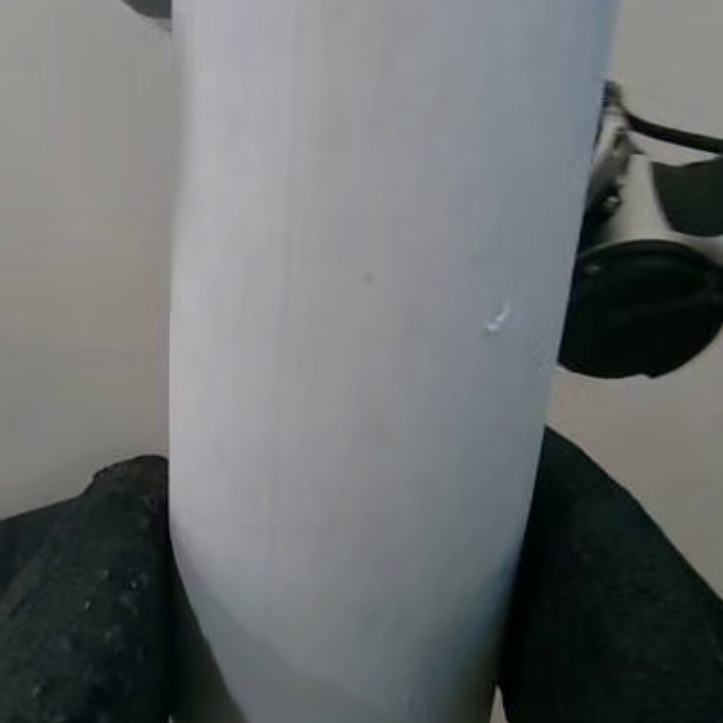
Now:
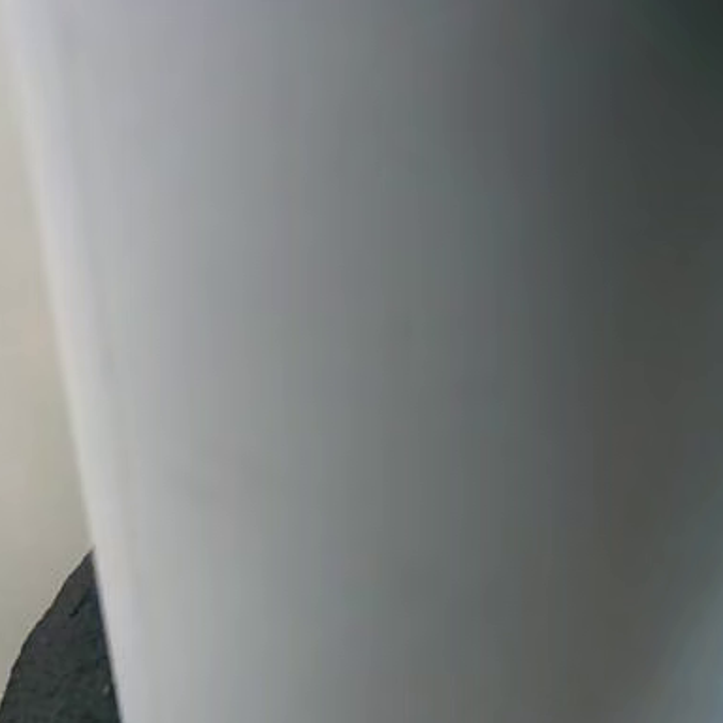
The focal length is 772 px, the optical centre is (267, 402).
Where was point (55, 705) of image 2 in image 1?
on the gripper
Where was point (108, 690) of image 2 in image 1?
on the gripper
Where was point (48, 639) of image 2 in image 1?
on the gripper
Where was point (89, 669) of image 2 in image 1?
on the gripper
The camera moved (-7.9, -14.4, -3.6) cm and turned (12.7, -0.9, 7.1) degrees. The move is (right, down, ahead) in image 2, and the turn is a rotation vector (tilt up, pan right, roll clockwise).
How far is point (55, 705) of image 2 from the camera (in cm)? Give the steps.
Match in image 1: it moves with the camera, so can't triangulate
Depth by eye ≈ 6.2 cm
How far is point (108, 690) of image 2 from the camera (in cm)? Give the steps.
Match in image 1: it moves with the camera, so can't triangulate
Depth by eye ≈ 6.1 cm
